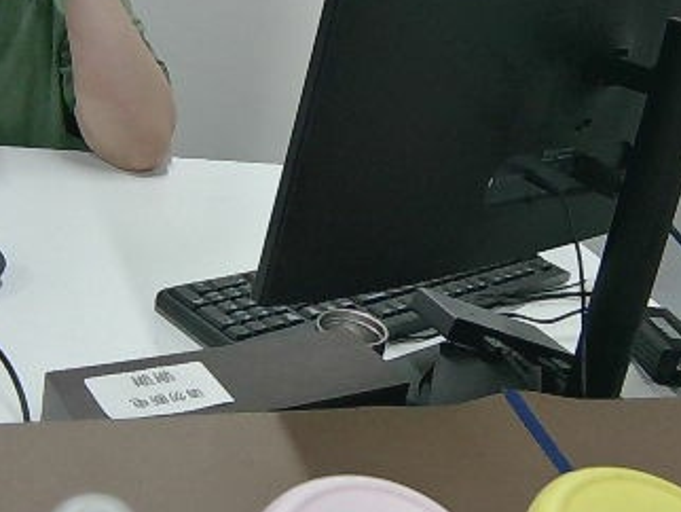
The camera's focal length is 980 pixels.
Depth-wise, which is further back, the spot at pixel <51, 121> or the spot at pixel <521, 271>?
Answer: the spot at pixel <51, 121>
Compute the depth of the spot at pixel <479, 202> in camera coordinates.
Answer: 672 millimeters
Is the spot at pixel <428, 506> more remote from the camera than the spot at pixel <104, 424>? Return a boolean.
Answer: false
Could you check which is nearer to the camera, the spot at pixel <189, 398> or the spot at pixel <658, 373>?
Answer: the spot at pixel <189, 398>
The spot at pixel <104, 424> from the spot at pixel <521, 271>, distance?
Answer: 598 millimeters
